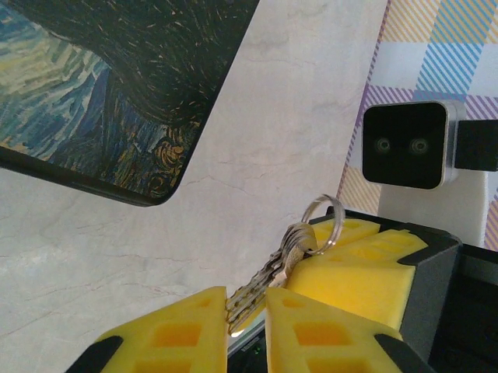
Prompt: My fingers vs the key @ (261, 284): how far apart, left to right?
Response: Best guess: 0.4 centimetres to the right.

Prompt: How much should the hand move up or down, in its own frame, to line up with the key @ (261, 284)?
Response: Offset is 0.5 centimetres up.

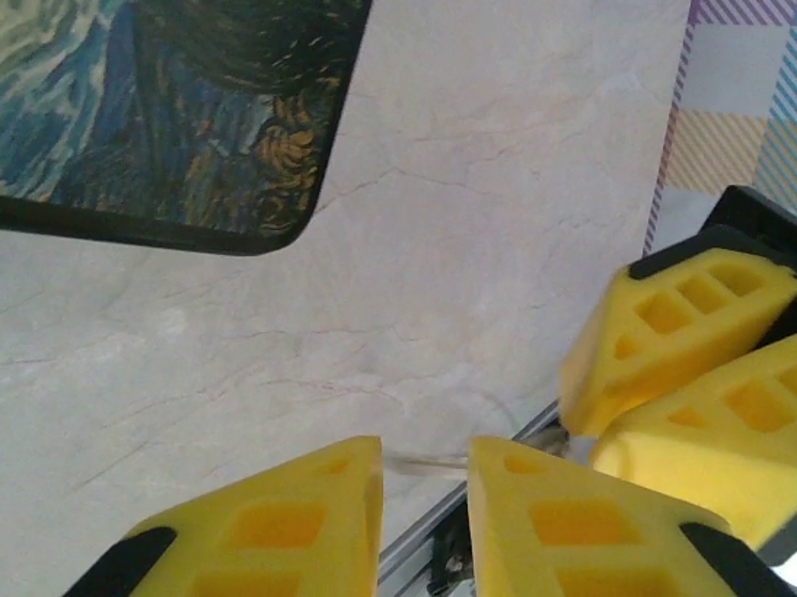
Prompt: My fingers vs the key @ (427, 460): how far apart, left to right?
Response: Best guess: 0.4 centimetres to the right.

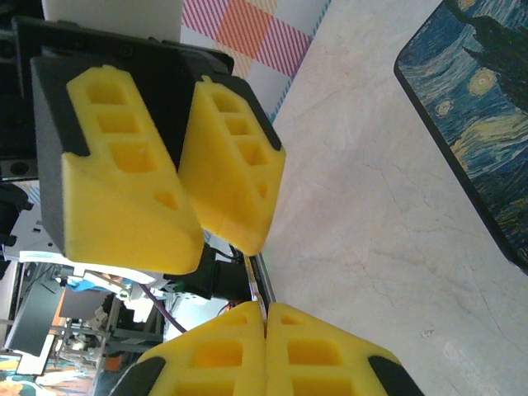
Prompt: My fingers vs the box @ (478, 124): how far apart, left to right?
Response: Best guess: 10.6 centimetres to the right.

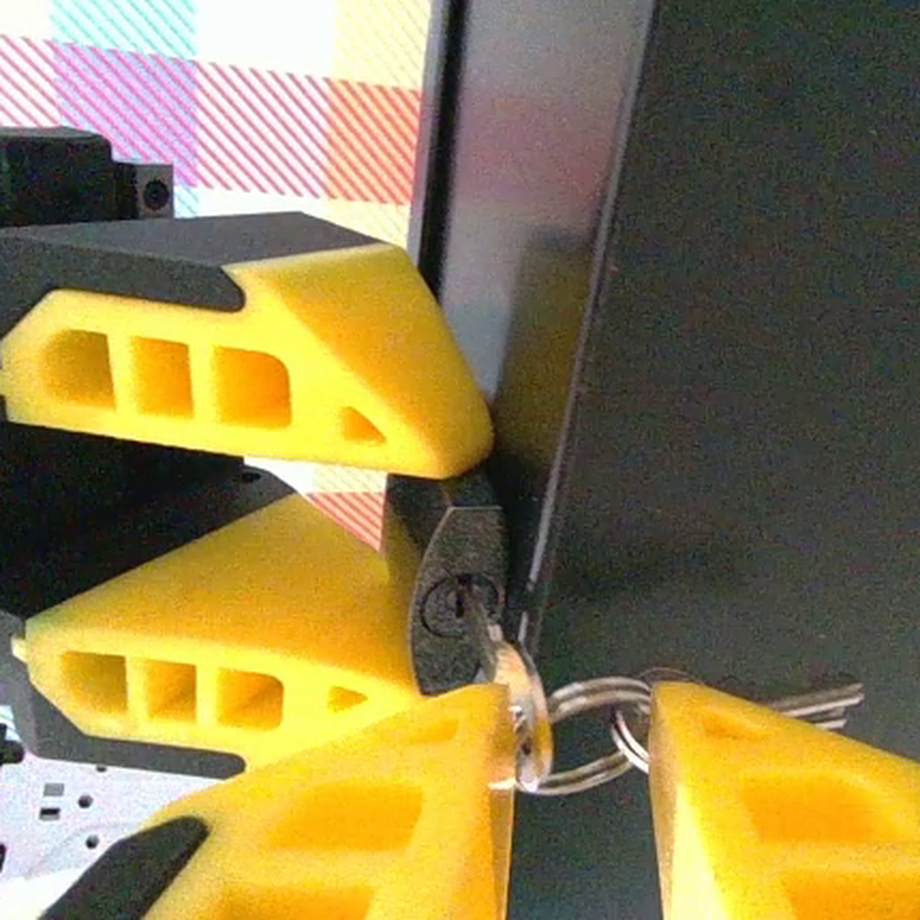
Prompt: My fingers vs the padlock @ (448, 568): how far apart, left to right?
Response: Best guess: 1.7 centimetres to the left.

